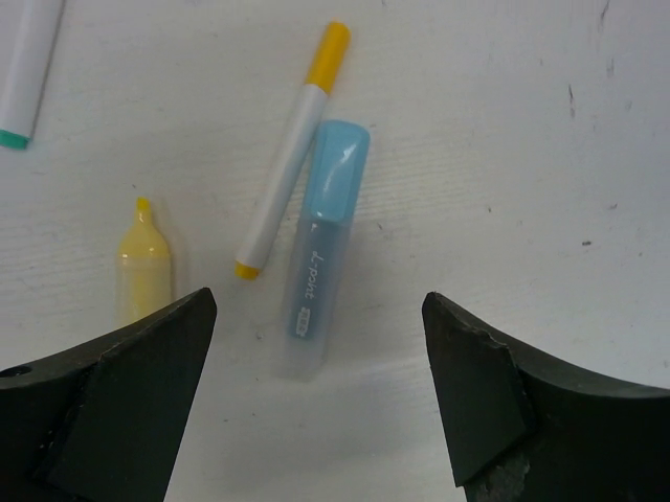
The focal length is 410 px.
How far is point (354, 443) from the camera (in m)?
0.202
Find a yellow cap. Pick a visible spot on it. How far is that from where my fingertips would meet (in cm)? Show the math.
Where the fingertips would meet: pixel (317, 302), depth ≈ 14.9 cm
Yellow cap: pixel (329, 56), depth ≈ 18.3 cm
Forward = object depth - fingertip depth = 18.3 - 14.9 = 3.4 cm
Right of the fingertips ≈ 0.4 cm
Down from the fingertips ≈ -10.6 cm
Distance = sqrt(forward^2 + right^2 + down^2) = sqrt(3.4^2 + 0.4^2 + (-10.6)^2) = 11.1 cm
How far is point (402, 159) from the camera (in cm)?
19.4
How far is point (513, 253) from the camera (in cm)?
19.8
